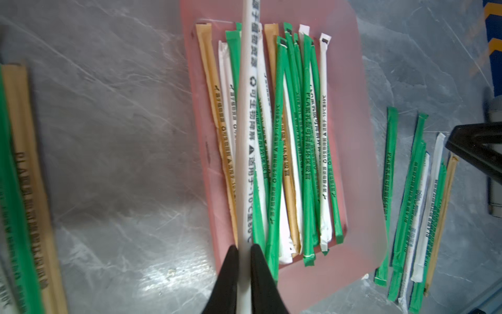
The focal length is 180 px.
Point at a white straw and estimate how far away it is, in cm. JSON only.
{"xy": [417, 277], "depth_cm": 26.5}
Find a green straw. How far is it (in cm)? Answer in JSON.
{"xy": [393, 117], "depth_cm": 26.7}
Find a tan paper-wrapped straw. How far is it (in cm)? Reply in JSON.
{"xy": [46, 245], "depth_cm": 12.4}
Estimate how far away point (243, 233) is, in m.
0.09
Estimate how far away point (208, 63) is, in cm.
17.1
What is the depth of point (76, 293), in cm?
13.1
